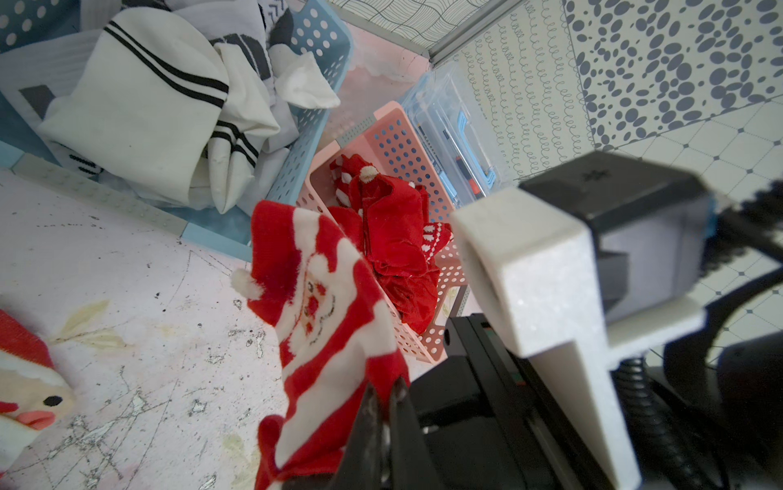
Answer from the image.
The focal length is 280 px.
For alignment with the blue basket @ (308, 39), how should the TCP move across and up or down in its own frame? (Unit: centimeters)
Left 9.7 centimeters, up 14.1 centimeters
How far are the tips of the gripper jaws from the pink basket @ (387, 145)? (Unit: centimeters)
39.2 centimeters
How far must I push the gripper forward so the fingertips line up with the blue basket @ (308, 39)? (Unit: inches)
13.9 inches
